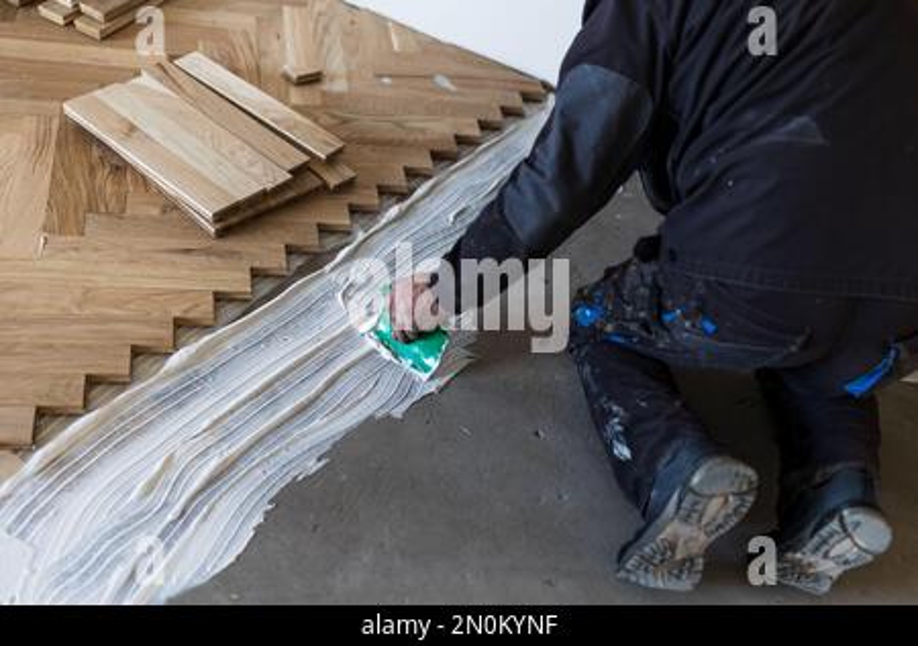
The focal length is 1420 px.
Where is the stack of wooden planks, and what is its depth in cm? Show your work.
Location: (211, 141)
Endpoints: (66, 102), (349, 180)
Span in pixels = sqrt((349 - 66)^2 + (180 - 102)^2) = 294 px
True span ≈ 60.5 cm
Distance = focal length * true span / span in pixels = 1420 * 60.5 / 294 = 292.2 cm
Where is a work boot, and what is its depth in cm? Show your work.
Location: (686, 520)
Endpoints: (637, 583), (737, 461)
Span in pixels = sqrt((737 - 637)^2 + (583 - 461)^2) = 158 px
True span ≈ 25.2 cm
Distance = focal length * true span / span in pixels = 1420 * 25.2 / 158 = 226.5 cm
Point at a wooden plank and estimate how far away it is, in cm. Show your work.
Location: (174, 249)
Endpoints: (47, 241), (286, 257)
Span in pixels = sqrt((286 - 47)^2 + (257 - 241)^2) = 240 px
True span ≈ 46.5 cm
Distance = focal length * true span / span in pixels = 1420 * 46.5 / 240 = 275.1 cm
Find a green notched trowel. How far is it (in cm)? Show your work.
Location: (411, 351)
Endpoints: (370, 331), (441, 359)
Span in pixels = sqrt((441 - 370)^2 + (359 - 331)^2) = 76 px
True span ≈ 14.4 cm
Distance = focal length * true span / span in pixels = 1420 * 14.4 / 76 = 269.1 cm
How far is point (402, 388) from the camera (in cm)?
262.8
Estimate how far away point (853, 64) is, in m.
2.138
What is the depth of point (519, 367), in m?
2.712
